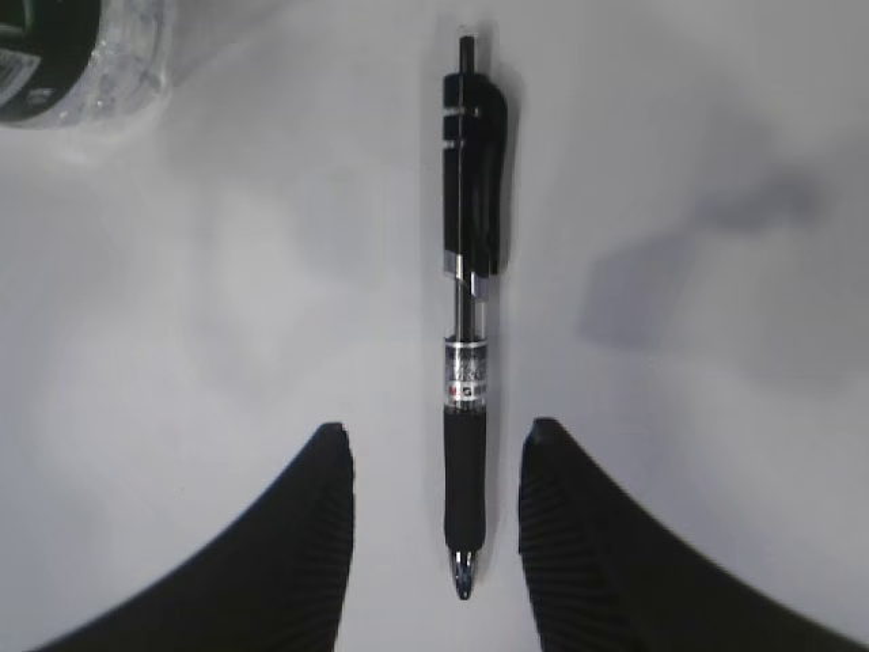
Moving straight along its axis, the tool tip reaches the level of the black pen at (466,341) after 5.3cm.
